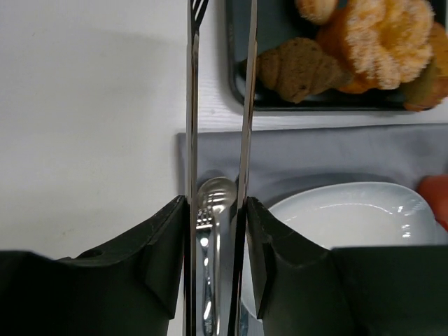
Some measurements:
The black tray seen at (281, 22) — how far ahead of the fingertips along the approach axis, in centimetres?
Around 28.4 cm forward.

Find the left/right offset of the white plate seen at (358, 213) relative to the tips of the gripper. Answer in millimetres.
It comes to 197 mm right.

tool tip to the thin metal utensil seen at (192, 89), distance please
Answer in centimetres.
I estimate 20.4 cm.

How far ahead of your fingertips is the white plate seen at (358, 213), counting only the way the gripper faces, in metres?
Approximately 0.117 m.

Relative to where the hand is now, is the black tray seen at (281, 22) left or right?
Right, I think.

